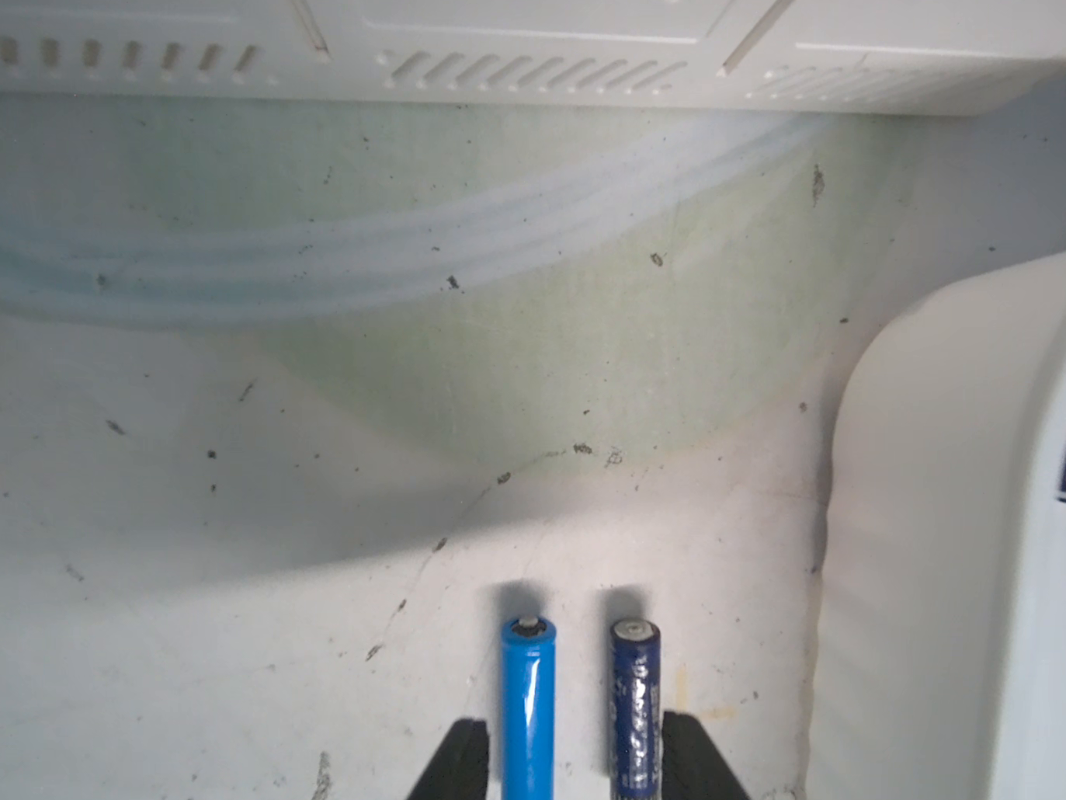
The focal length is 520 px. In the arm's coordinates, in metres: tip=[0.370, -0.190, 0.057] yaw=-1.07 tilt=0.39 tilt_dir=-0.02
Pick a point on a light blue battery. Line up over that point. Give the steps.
Light blue battery: pixel (530, 633)
Where the gripper would land: (546, 619)
Error right in the image ≈ -0.005 m
Error up in the image ≈ -0.002 m
Image right, in the arm's axes = (cos(yaw), sin(yaw)) = (cos(-1.07), sin(-1.07)) = (0.480, -0.877)
Image up, in the arm's axes = (-sin(yaw), cos(yaw)) = (0.877, 0.480)
Move = error right * image right + error up * image up = -0.005 * (0.480, -0.877) + (-0.002) * (0.877, 0.480) = (-0.004, 0.003) m
Goal = tip + move = (0.370, -0.190) + (-0.004, 0.003) = (0.366, -0.187) m
Distance to move = sqrt((-0.004)^2 + 0.003^2) = 0.005 m
Lined up already (within 0.02 m)? 0.005 < 0.02, so yes
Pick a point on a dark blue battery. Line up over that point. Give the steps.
Dark blue battery: pixel (633, 633)
Where the gripper would land: (546, 619)
Error right in the image ≈ 0.022 m
Error up in the image ≈ -0.005 m
Image right, in the arm's axes = (cos(yaw), sin(yaw)) = (cos(-1.07), sin(-1.07)) = (0.480, -0.877)
Image up, in the arm's axes = (-sin(yaw), cos(yaw)) = (0.877, 0.480)
Move = error right * image right + error up * image up = 0.022 * (0.480, -0.877) + (-0.005) * (0.877, 0.480) = (0.006, -0.022) m
Goal = tip + move = (0.370, -0.190) + (0.006, -0.022) = (0.376, -0.212) m
Distance to move = sqrt(0.006^2 + (-0.022)^2) = 0.023 m
Lined up already (within 0.02 m)? 0.023 >= 0.02, so no
